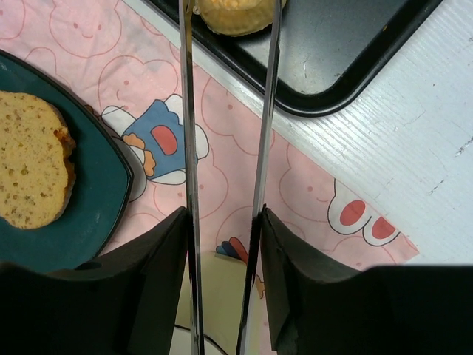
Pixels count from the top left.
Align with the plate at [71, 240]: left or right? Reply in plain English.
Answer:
Confirmed: left.
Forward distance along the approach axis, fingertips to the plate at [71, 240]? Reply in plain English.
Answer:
Looks like 0.039 m.
